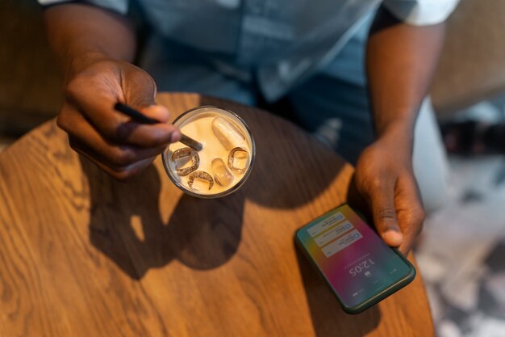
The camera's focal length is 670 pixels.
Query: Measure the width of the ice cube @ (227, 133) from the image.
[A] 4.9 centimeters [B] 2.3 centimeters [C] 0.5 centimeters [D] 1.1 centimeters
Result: B
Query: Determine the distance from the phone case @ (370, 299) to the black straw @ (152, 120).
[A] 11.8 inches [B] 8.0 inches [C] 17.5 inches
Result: A
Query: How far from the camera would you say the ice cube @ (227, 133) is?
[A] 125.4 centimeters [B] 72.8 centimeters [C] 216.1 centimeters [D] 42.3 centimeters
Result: B
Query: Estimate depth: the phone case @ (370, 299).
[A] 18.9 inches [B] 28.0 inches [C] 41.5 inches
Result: B
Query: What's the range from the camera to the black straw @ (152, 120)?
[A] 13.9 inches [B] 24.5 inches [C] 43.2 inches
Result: B
